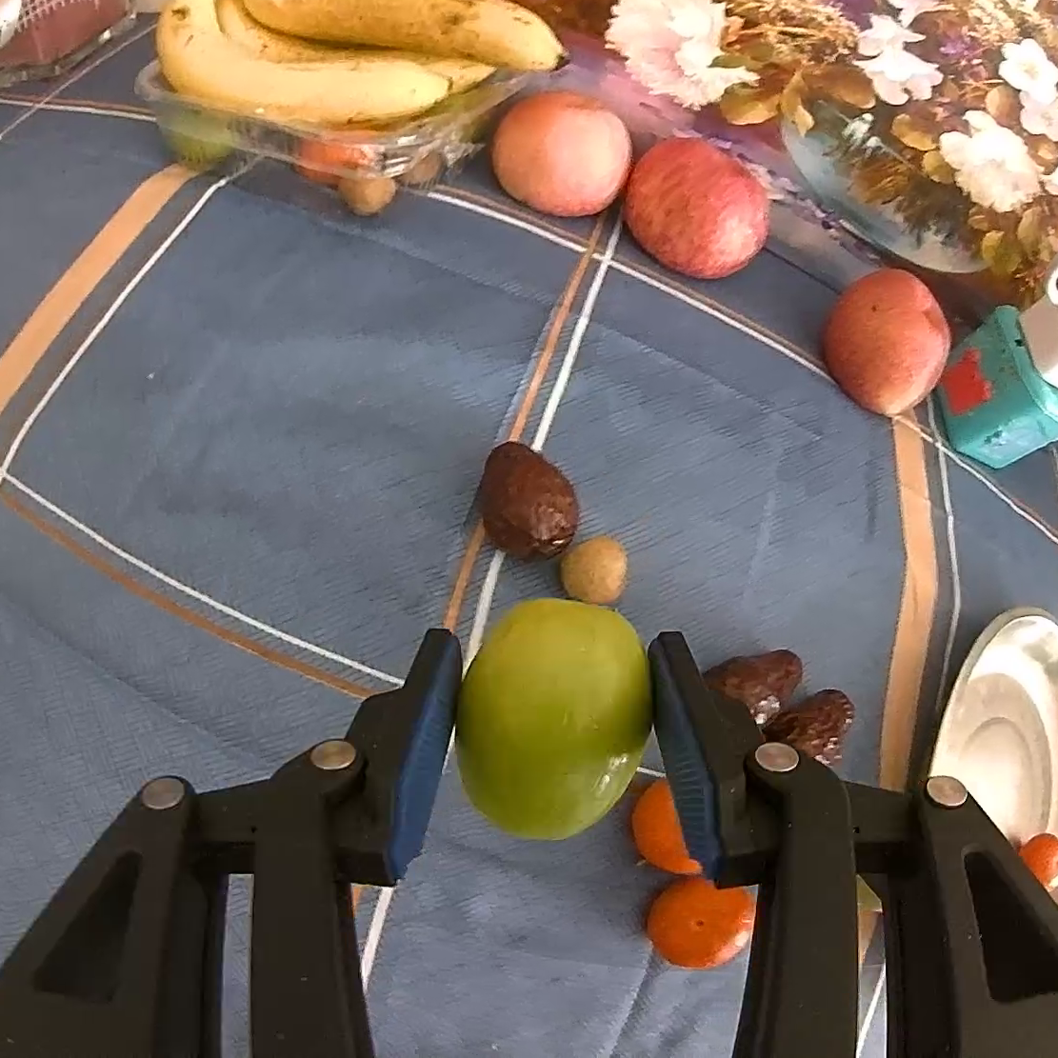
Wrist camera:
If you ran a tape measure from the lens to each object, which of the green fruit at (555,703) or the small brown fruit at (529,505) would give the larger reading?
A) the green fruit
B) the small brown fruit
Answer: B
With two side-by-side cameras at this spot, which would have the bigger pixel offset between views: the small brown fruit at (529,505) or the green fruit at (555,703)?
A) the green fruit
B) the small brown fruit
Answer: A
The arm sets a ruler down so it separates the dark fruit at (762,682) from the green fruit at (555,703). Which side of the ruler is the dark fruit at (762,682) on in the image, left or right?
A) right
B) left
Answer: A
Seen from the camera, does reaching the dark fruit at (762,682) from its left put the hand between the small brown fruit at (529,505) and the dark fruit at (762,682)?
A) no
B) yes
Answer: B
